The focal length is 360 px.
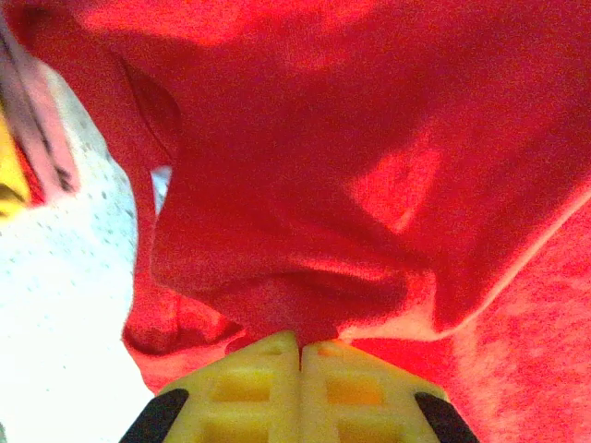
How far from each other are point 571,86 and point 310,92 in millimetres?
74

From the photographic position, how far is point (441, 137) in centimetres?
10.9

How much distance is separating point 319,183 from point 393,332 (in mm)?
50

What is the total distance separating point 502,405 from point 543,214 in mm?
70

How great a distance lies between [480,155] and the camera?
0.11 meters

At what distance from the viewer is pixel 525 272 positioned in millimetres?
115

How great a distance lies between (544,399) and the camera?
0.398ft

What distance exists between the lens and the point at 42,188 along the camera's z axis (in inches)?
6.07

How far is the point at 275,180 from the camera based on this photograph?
121 millimetres

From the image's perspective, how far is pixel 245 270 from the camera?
0.11 m

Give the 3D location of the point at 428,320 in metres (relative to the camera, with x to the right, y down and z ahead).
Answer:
(0.039, 0.030, 0.107)

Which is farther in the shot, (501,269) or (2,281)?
(2,281)

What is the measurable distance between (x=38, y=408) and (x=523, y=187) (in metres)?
0.29

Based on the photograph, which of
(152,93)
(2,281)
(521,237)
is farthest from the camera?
(2,281)

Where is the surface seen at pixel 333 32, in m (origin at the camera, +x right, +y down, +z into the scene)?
(0.012, -0.059, 0.112)

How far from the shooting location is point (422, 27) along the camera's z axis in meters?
0.10

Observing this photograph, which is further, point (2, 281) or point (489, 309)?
point (2, 281)
